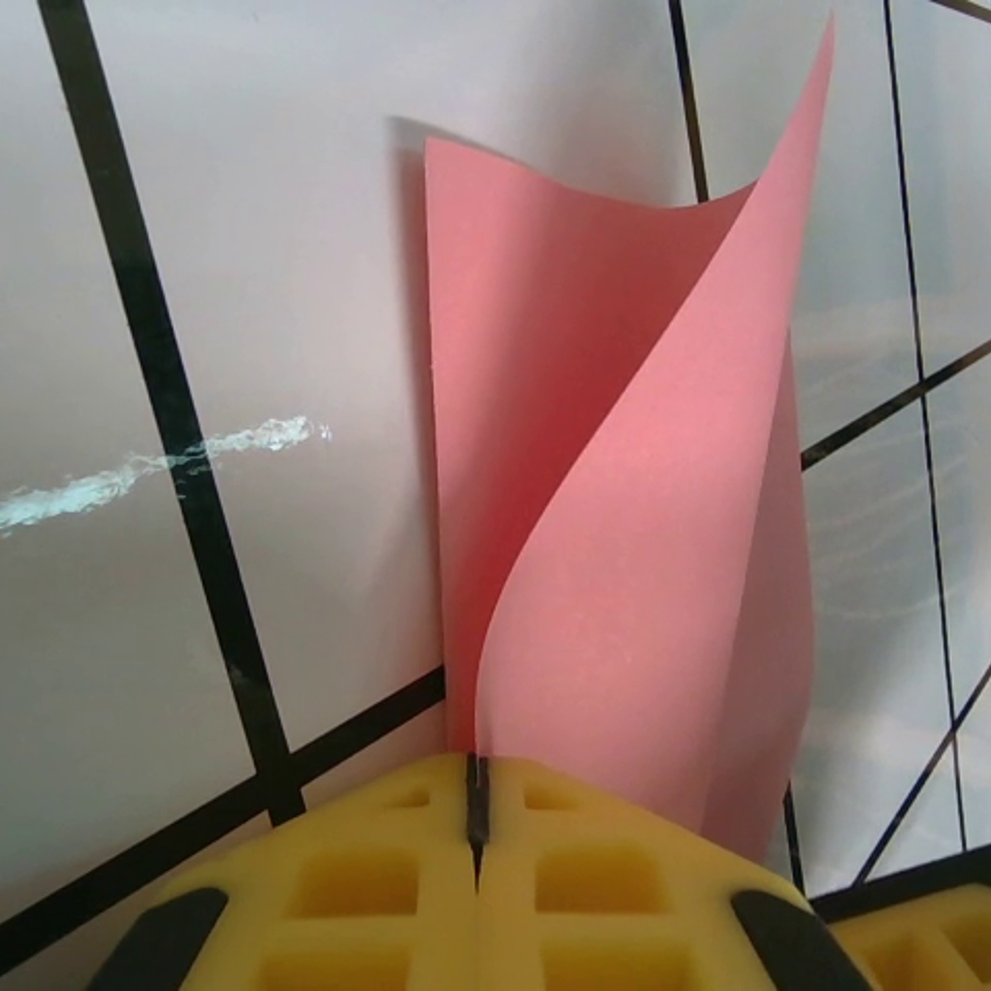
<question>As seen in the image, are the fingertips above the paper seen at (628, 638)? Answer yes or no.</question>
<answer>no</answer>
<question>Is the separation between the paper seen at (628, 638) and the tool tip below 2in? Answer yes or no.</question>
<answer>yes</answer>
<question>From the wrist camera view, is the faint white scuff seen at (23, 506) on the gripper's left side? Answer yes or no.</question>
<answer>yes</answer>
